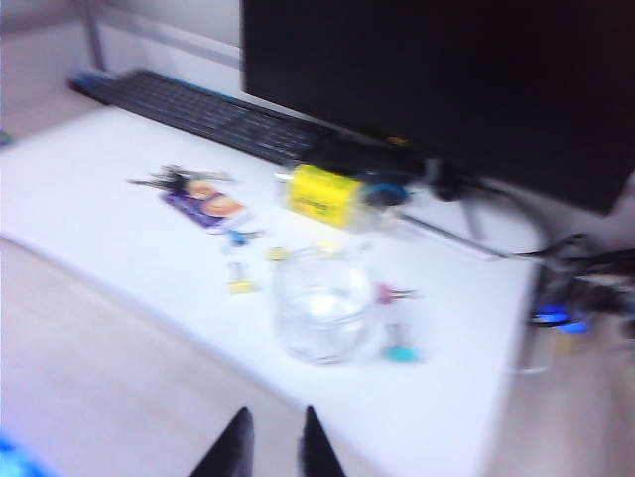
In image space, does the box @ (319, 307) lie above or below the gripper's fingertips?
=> above
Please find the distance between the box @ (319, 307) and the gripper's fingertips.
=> 15.4 inches
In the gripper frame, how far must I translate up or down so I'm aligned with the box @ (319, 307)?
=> 9.3 inches down
